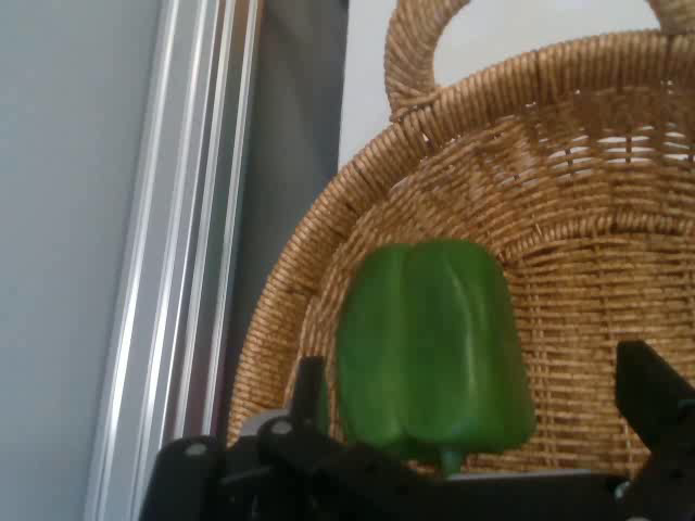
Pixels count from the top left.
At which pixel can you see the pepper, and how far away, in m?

434,347, 0.225m

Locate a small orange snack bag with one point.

not found

